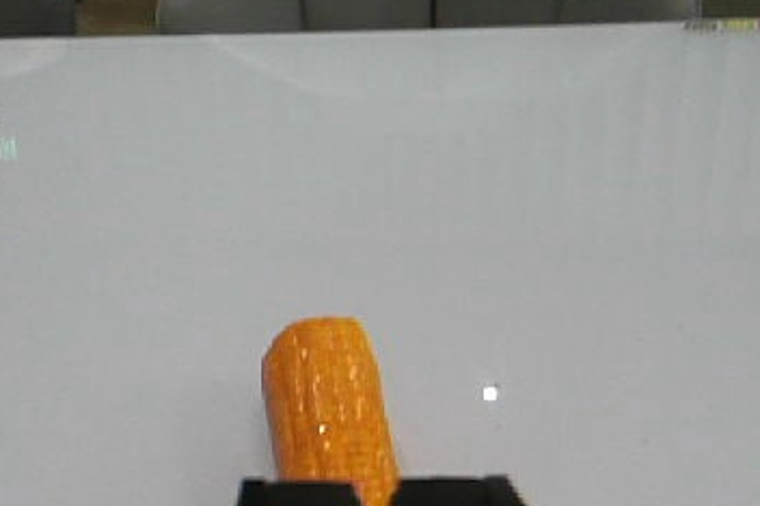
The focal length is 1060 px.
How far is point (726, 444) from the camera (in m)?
0.397
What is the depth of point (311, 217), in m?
0.577
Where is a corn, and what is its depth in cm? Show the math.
Pixel: (320, 383)
Opposite edges: (273, 447), (387, 424)
Size in pixels = sqrt((387 - 273)^2 + (447 - 424)^2) = 116 px
Physical size ≈ 4.0 cm
Depth = focal length * physical size / size in pixels = 1060 * 4.0 / 116 = 36.6 cm
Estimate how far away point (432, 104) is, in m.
0.720
